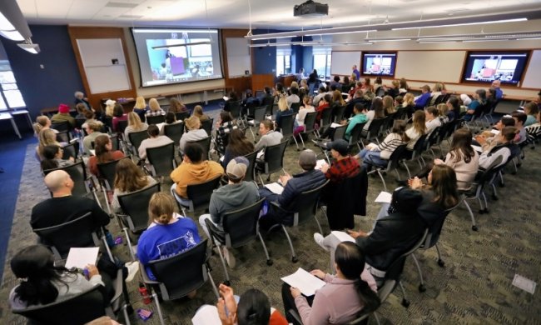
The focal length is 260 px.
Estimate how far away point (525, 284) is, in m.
2.686
